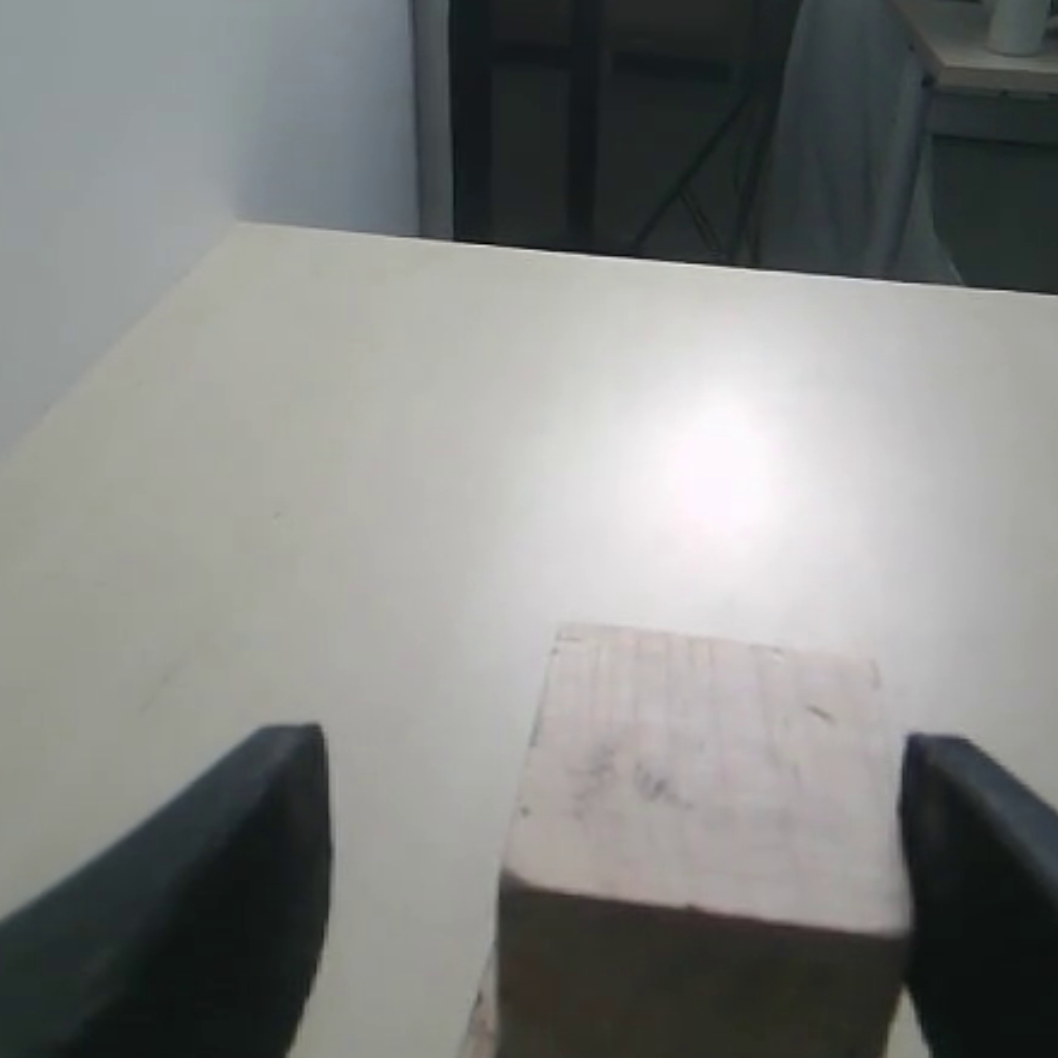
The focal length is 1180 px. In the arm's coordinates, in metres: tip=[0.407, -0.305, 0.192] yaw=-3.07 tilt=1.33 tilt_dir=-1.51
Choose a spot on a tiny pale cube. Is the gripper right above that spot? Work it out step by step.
Tiny pale cube: at (699, 833)
Where the gripper would land: (628, 815)
Error right in the picture ≈ 0.007 m
Error up in the picture ≈ -0.006 m
Picture right, in the arm's axes = (cos(yaw), sin(yaw)) = (cos(-3.07), sin(-3.07)) = (-0.997, -0.072)
Picture up, in the arm's axes = (-sin(yaw), cos(yaw)) = (0.072, -0.997)
Move = error right * picture right + error up * picture up = 0.007 * (-0.997, -0.072) + (-0.006) * (0.072, -0.997) = (-0.007, 0.005) m
Goal = tip + move = (0.407, -0.305) + (-0.007, 0.005) = (0.400, -0.300) m
Length of the move = sqrt((-0.007)^2 + 0.005^2) = 0.009 m
Lined up (within 0.02 m)? 0.009 < 0.02, so yes
